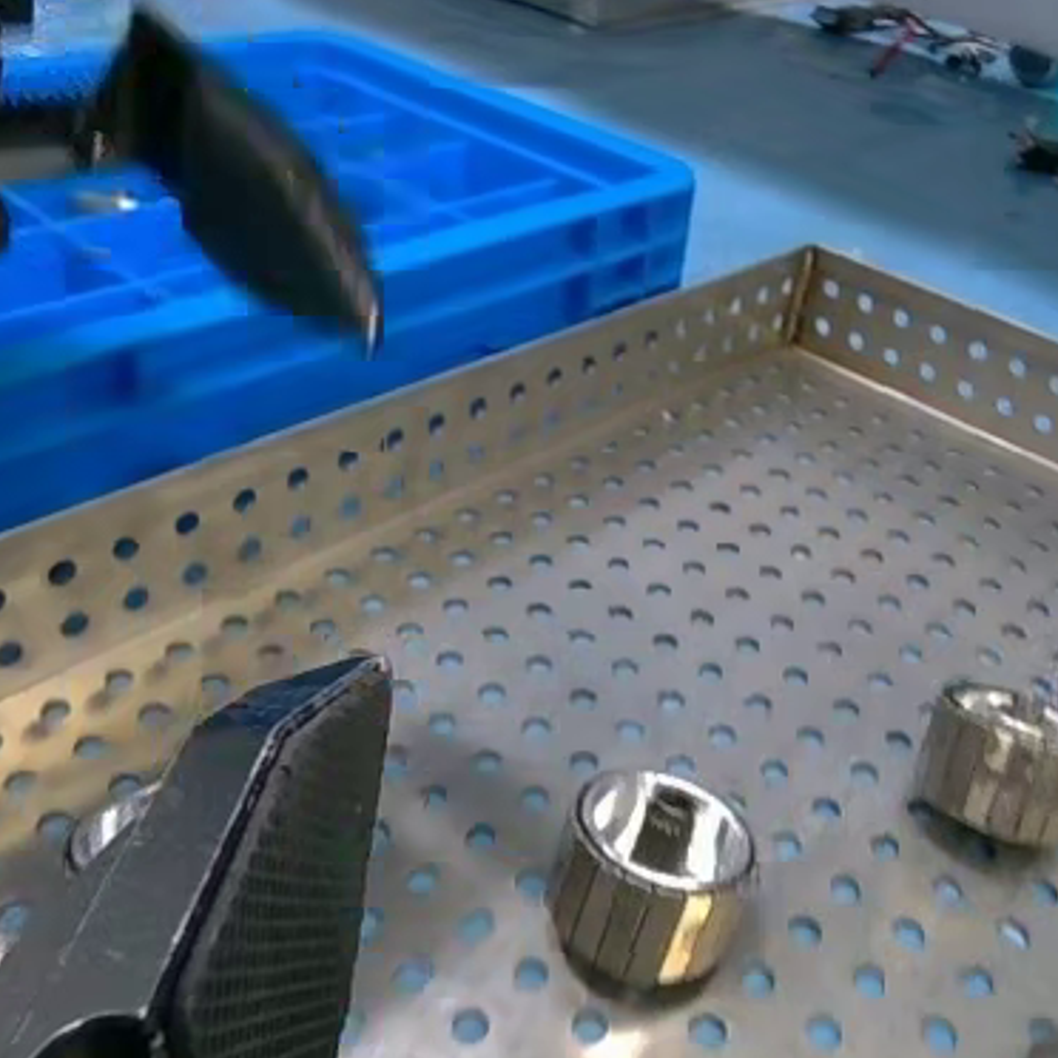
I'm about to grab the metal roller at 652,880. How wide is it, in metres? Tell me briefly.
The true width of the metal roller at 652,880 is 0.034 metres.
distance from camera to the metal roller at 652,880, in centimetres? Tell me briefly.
The metal roller at 652,880 is at a depth of 19.2 centimetres.
